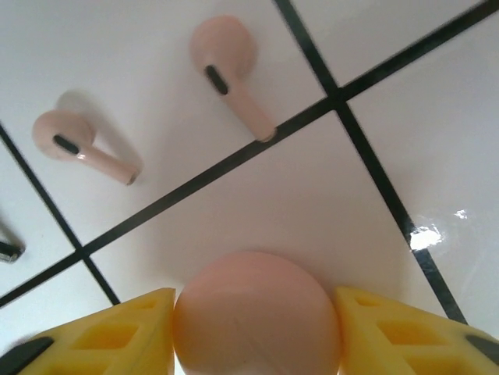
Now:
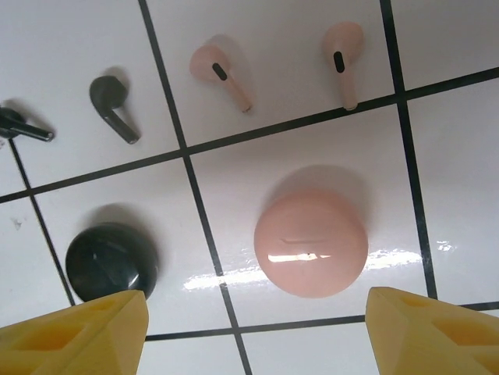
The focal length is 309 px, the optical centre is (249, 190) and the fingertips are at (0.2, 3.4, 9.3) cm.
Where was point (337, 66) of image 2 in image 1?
[218, 86]
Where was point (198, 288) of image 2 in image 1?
out of view
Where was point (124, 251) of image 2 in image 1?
out of view
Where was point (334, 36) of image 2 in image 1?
[199, 47]
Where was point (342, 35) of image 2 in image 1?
[211, 42]
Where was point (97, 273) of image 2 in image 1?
out of view
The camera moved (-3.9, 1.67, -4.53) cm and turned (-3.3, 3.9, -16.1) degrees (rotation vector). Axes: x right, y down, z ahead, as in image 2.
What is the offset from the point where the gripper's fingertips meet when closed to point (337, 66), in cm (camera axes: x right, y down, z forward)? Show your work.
Same point in image 1: (218, 86)
Lens distortion: small
Without the rotation = (218, 86) rotated by (3.3, -3.9, 16.1) degrees = (230, 58)
Disparity in x = 230 - 337 = -107 px
Pixels from centre = 230 - 249 = -19 px
Depth = (focal length * move right - pixels from centre * move ahead) / disparity = (309 * (-3.9) - (-19) * (-4.53)) / (-107) = (-1205.1 - 86.07) / (-107) = -1291.17 / (-107) = 12.1 cm
Right of the camera = (x - centre x) * depth / focal length = (337 - 249) * 12.1 / 309 = 3.4 cm
Down from the camera = (y - centre y) * depth / focal length = (66 - 190) * 12.1 / 309 = -4.9 cm
From the fingertips = (right, down, depth) - fingertips = (3.4, -4.9, 12.1) - (0.2, 3.4, 9.3) = (3.2, -8.3, 2.8) cm
Would closing now pinch that exact spot? no
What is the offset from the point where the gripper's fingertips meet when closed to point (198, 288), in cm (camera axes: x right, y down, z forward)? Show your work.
Same point in image 1: out of view, so can't triangulate
Depth by eye: about 16.7 cm
Right of the camera = (x - centre x) * depth / focal length = (198 - 249) * 16.7 / 309 = -2.8 cm
Down from the camera = (y - centre y) * depth / focal length = (288 - 190) * 16.7 / 309 = 5.3 cm
From the fingertips = (right, down, depth) - fingertips = (-2.8, 5.3, 16.7) - (0.2, 3.4, 9.3) = (-3.0, 1.9, 7.4) cm
Would closing now pinch that exact spot? no
